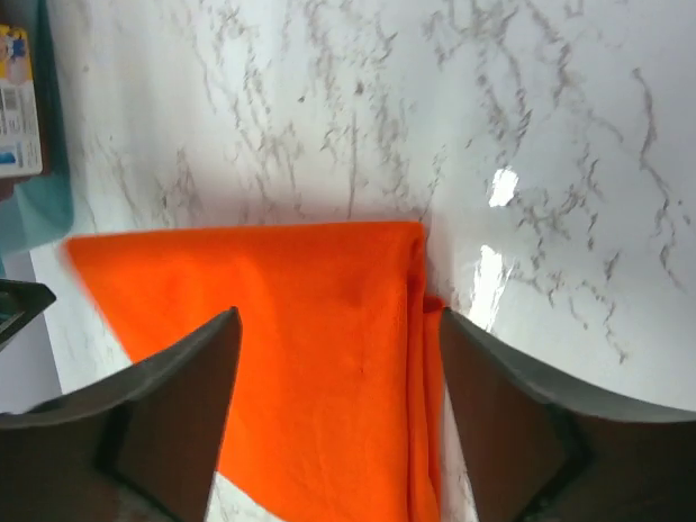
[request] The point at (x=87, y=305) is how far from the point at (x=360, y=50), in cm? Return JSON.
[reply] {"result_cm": 48.1}
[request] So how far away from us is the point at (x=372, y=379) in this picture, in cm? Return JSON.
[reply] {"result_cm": 21.5}
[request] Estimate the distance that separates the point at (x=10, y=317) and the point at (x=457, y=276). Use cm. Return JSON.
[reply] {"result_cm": 24.5}
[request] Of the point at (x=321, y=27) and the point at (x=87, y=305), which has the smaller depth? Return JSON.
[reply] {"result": "point at (x=321, y=27)"}
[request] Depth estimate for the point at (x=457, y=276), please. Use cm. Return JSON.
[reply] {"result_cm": 19.2}
